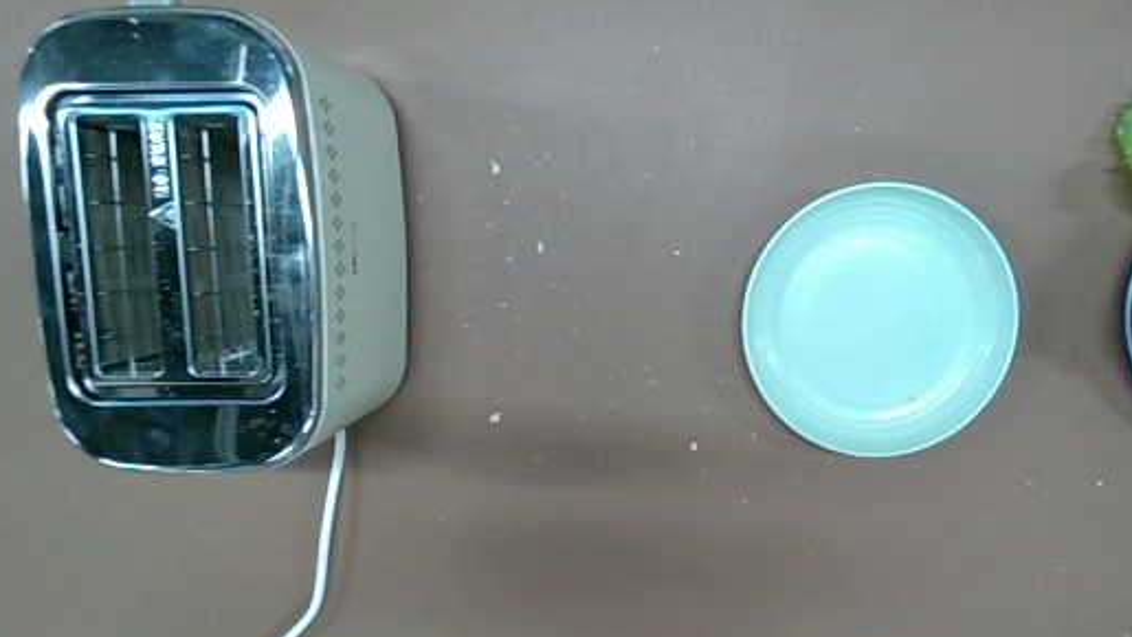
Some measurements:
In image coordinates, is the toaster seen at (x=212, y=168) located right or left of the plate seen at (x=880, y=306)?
left

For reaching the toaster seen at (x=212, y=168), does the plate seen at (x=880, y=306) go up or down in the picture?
up

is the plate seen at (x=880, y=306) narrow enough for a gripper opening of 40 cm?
yes

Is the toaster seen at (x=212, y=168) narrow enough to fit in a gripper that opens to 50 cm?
yes

